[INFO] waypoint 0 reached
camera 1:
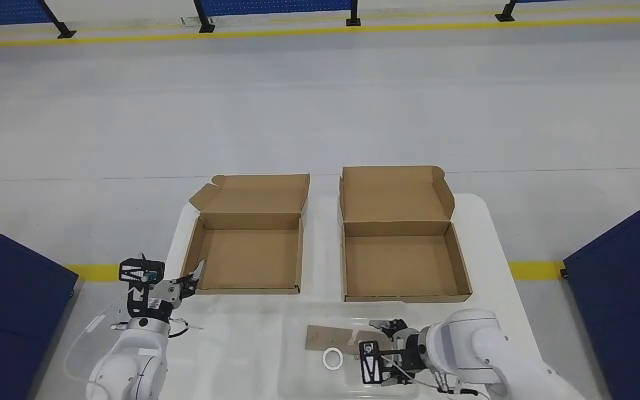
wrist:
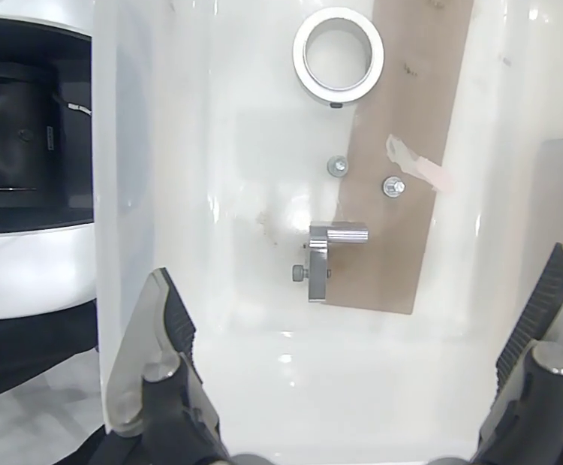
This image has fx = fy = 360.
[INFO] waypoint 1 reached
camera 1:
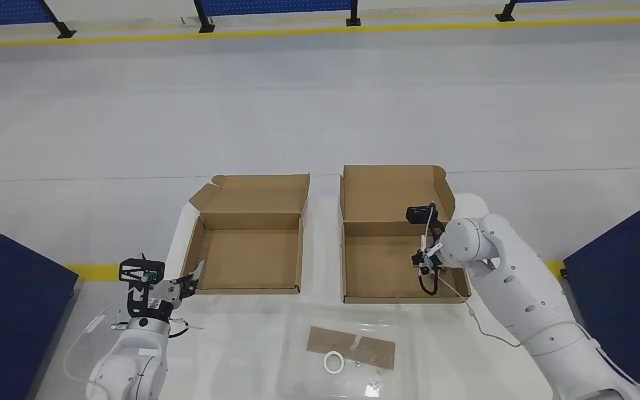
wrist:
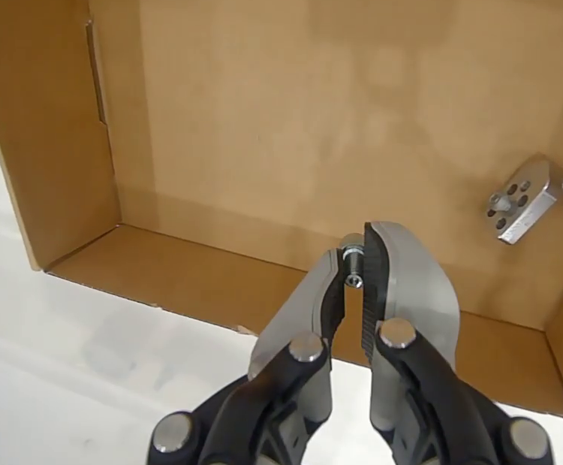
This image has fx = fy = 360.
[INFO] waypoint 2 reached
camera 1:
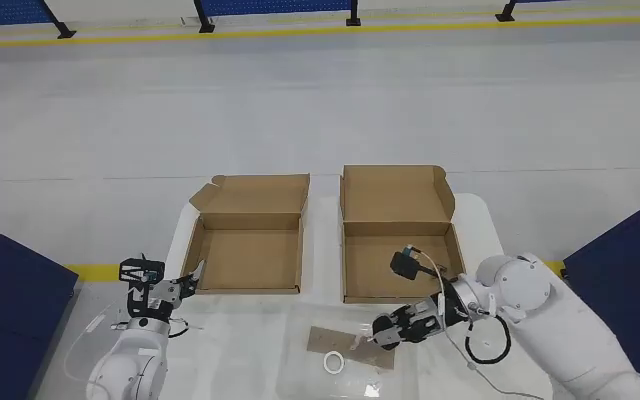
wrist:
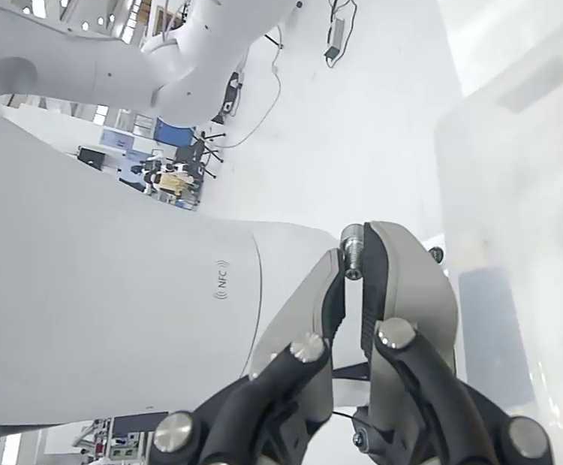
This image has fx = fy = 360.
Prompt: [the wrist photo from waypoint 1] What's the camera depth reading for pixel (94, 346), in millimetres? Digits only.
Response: 372

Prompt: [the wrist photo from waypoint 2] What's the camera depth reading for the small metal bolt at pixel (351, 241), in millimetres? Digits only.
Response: 125

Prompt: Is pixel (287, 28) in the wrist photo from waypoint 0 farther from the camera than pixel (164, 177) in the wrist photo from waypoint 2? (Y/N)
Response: N.

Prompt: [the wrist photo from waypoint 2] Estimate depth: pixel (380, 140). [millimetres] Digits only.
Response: 1890

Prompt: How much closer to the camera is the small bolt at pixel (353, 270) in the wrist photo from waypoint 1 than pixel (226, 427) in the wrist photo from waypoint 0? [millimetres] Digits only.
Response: 117

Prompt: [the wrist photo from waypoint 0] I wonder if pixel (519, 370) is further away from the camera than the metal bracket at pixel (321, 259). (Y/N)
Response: N.

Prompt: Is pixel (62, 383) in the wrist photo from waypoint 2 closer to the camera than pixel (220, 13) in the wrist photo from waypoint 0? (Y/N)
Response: N.

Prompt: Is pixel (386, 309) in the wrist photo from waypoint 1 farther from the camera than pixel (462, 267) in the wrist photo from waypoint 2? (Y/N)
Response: N.

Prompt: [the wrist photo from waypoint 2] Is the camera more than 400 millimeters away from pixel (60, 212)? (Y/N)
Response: N.

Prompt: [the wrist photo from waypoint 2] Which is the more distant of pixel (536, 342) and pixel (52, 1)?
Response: pixel (52, 1)

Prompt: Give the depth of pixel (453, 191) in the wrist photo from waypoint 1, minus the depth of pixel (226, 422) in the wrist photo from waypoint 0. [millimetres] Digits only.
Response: -54

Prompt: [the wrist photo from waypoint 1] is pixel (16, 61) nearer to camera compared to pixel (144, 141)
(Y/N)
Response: Y.

